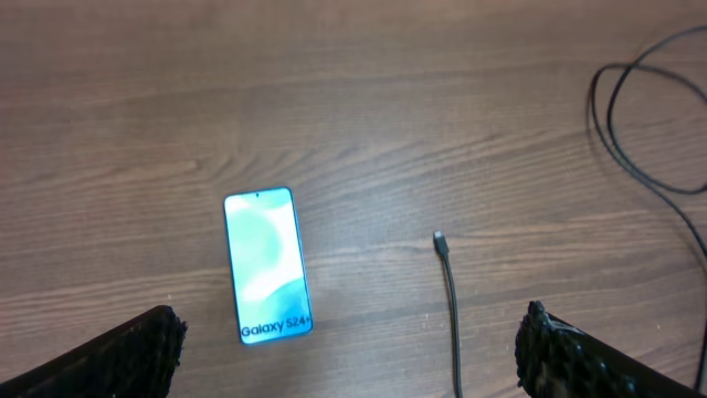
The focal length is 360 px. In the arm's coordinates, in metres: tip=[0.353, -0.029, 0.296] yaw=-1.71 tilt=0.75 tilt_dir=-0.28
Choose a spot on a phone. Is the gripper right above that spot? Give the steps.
Phone: at (271, 289)
Where the gripper would land: (315, 309)
Offset right in the picture ~ -0.047 m
Offset up in the picture ~ 0.020 m
Picture right, in the arm's axes = (cos(yaw), sin(yaw)) = (cos(-1.71), sin(-1.71)) = (-0.139, -0.990)
Picture up, in the arm's axes = (-sin(yaw), cos(yaw)) = (0.990, -0.139)
Move = offset right * picture right + offset up * picture up = -0.047 * (-0.139, -0.990) + 0.020 * (0.990, -0.139) = (0.026, 0.044) m
Goal = tip + move = (0.353, -0.029) + (0.026, 0.044) = (0.379, 0.015) m
Length of the move = sqrt(0.026**2 + 0.044**2) = 0.051 m
Lined up (within 0.02 m)? 0.051 >= 0.02, so no
